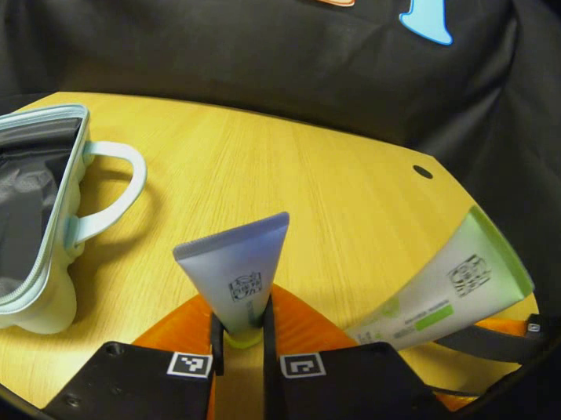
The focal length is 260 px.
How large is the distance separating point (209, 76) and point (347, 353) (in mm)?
529

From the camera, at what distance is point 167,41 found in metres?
0.355

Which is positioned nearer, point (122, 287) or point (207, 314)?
point (207, 314)

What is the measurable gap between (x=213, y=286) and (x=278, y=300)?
0.055 metres

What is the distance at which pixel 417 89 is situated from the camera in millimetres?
446

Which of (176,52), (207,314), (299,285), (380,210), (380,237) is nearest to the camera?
(207,314)

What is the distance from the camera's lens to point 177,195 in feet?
0.816

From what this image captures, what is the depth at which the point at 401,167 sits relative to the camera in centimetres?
45.4

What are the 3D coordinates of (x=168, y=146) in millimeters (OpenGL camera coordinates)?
(-160, 103, -322)

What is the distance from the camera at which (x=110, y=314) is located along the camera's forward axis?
0.443 ft

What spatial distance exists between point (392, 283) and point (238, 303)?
188mm

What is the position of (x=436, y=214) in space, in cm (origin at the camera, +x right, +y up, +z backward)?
(25.6, -1.4, -35.4)

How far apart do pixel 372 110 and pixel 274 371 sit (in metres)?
0.554

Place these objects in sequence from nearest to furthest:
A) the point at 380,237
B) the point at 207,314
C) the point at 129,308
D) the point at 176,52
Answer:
the point at 207,314 < the point at 129,308 < the point at 380,237 < the point at 176,52

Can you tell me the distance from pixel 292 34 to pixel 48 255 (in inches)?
20.43

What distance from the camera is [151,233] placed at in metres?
0.201

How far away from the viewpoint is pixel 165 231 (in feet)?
0.681

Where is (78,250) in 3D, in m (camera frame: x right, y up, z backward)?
(-0.148, -0.039, -0.140)

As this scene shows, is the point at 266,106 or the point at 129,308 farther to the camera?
the point at 266,106

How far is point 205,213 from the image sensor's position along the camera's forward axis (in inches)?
9.42

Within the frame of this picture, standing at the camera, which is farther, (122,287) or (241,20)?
(241,20)

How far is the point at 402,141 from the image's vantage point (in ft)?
1.768

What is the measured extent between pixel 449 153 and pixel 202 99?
606mm
